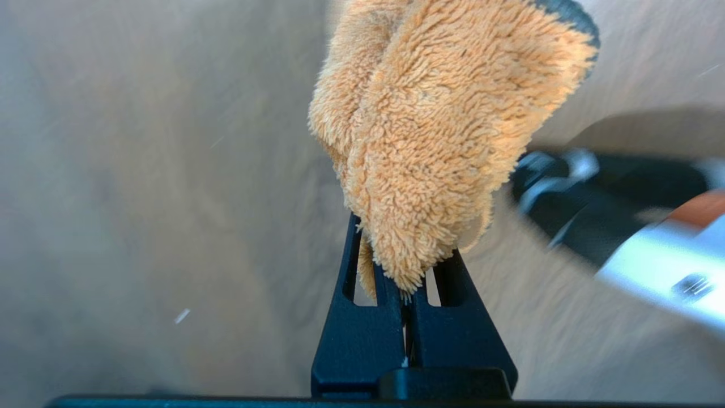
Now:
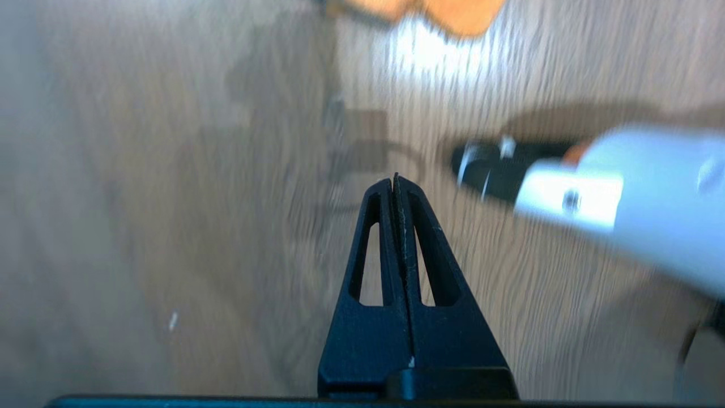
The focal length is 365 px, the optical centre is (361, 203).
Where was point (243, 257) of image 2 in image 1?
[259, 261]
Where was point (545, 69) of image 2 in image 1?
[647, 64]
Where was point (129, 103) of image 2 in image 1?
[120, 90]
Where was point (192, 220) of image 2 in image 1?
[201, 221]
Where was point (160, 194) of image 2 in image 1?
[164, 193]
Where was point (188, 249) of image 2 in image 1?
[199, 249]
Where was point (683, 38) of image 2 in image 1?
out of view
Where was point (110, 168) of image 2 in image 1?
[106, 163]
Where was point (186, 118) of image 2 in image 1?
[188, 110]
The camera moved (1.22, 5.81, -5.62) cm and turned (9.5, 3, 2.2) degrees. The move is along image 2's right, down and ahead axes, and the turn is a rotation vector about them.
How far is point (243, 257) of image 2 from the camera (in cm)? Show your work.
In image 1: (259, 261)
Lens distortion: small
Corrected for the turn = (259, 261) rotated by (-9.5, -3, -2.2) degrees = (237, 331)
Parallax in y = 331 − 257 = 74 px
Pixels from centre = 331 − 203 = 128 px
Depth = (focal length × move down − pixels from centre × move ahead) / parallax = (365 × 5.81 − 128 × (-5.62)) / 74 = (2120.65 − (-719.36)) / 74 = 2840.01 / 74 = 38.4 cm
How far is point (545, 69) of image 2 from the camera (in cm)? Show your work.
In image 1: (647, 64)
Lens distortion: too large to triangulate
Depth by eye ≈ 30.9 cm
